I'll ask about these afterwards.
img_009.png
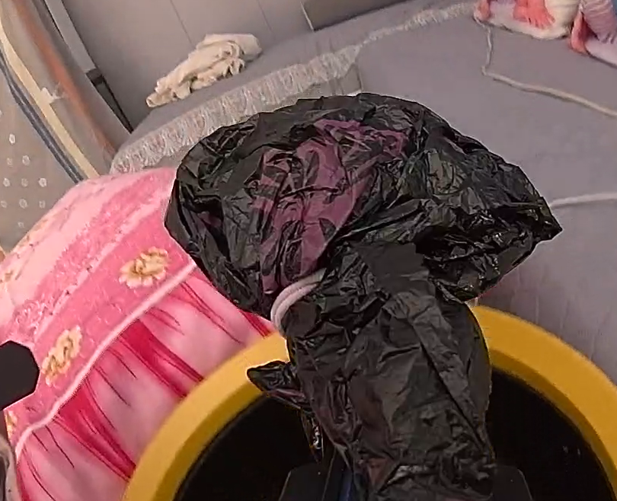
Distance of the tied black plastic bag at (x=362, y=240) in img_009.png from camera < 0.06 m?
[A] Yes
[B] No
[B]
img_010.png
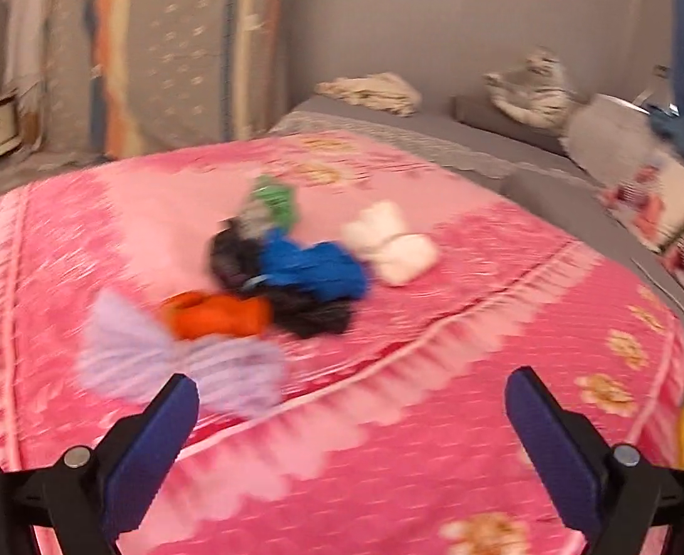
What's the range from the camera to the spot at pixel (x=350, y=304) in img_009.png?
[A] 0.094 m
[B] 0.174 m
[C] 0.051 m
[A]
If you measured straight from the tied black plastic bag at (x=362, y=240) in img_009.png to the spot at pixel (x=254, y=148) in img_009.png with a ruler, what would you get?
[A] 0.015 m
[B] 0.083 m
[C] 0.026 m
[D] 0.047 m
[D]
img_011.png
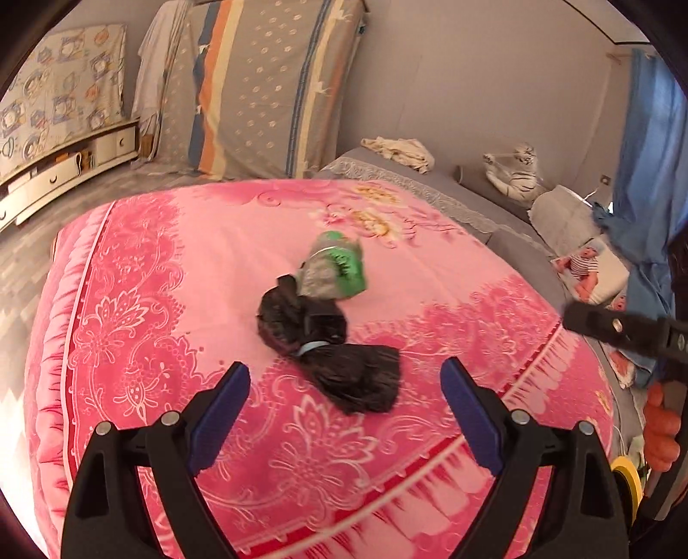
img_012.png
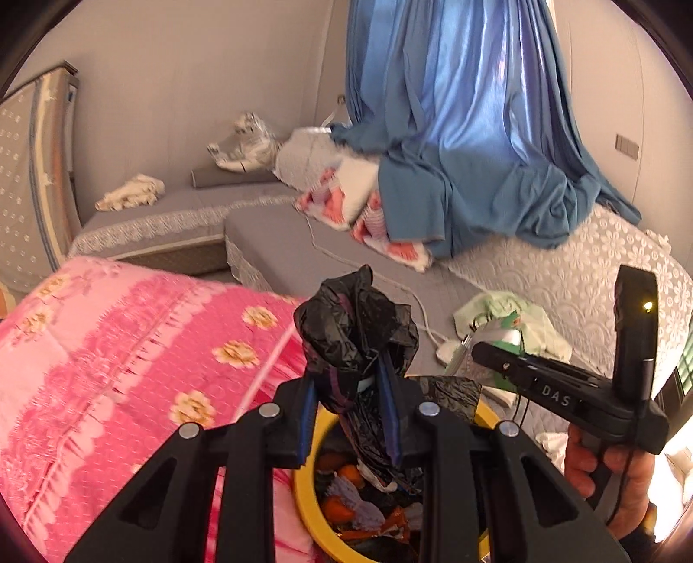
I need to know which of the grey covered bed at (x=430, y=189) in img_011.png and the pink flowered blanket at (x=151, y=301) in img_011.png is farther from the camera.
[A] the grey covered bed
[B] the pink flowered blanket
[A]
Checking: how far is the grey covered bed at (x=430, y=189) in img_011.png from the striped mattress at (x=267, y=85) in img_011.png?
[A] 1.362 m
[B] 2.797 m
[A]
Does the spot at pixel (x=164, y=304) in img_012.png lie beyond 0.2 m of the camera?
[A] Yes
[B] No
[A]
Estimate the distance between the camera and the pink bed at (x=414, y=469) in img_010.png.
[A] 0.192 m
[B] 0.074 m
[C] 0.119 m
[A]
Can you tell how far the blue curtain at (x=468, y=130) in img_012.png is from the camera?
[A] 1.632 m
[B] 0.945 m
[B]
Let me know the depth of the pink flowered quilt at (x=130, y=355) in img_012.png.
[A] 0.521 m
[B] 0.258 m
[B]
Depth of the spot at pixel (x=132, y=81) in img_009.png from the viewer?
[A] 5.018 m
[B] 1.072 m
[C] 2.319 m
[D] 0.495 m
[C]
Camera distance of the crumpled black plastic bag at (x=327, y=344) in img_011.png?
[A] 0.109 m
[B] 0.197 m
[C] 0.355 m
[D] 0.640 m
[B]
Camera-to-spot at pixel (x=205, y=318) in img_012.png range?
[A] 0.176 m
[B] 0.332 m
[B]
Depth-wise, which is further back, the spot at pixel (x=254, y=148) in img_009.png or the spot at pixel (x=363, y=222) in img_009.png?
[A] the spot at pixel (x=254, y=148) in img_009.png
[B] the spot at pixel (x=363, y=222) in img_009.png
[A]
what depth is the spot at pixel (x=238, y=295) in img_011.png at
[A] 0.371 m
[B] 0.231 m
[B]
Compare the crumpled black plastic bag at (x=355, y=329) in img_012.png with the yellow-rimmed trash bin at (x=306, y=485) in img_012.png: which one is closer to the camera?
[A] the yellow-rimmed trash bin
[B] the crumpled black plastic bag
[B]
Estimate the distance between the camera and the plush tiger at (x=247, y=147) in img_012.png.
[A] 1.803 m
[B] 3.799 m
[A]
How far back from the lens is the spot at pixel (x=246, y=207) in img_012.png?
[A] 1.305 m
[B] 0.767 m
[A]
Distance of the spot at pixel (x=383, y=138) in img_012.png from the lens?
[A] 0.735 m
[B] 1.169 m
[B]
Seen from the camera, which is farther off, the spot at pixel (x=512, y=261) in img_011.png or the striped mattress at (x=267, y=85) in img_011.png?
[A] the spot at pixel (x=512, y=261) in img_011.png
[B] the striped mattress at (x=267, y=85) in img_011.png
[B]
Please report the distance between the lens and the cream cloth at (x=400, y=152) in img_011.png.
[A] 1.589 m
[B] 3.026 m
[A]
